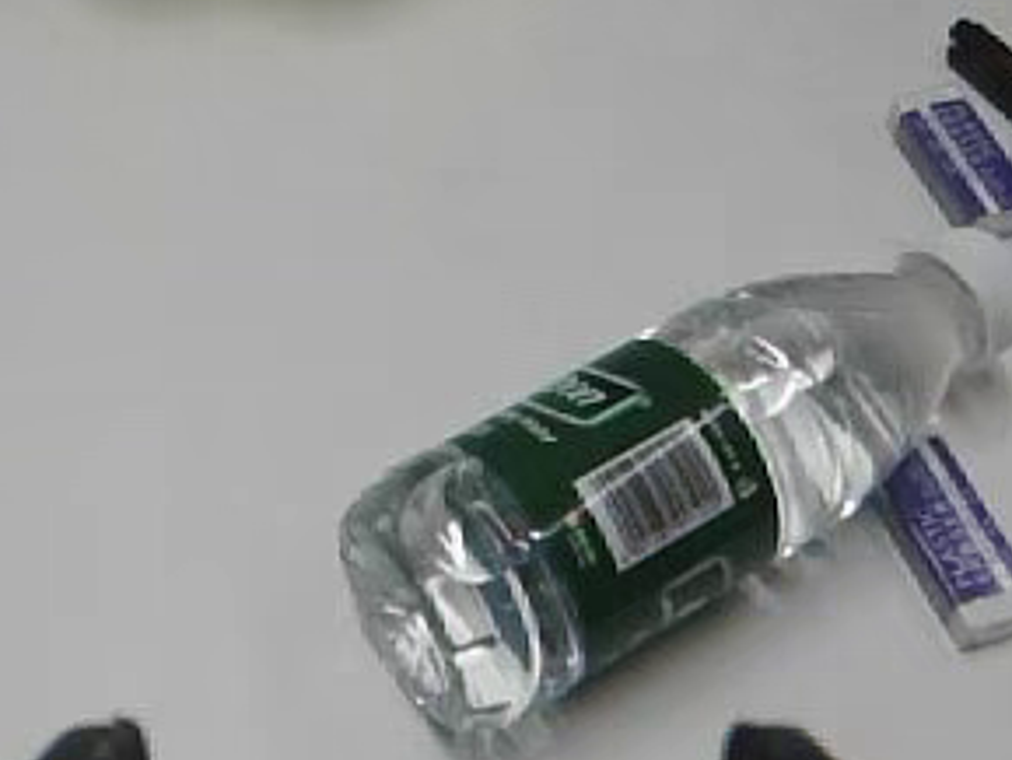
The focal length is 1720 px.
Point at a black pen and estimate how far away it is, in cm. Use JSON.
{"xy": [985, 61], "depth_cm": 49.8}
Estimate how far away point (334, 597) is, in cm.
39.9
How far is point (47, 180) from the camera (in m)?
0.48
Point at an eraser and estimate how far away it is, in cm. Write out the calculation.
Pixel: (936, 131)
Edges: (928, 190), (997, 141)
Span in the image = √((997 − 928)² + (190 − 141)²) = 85 px
True span ≈ 2.2 cm
Distance = focal length × true span ÷ span in the image = 1720 × 2.2 ÷ 85 = 44.5 cm
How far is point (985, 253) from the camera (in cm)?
40.9
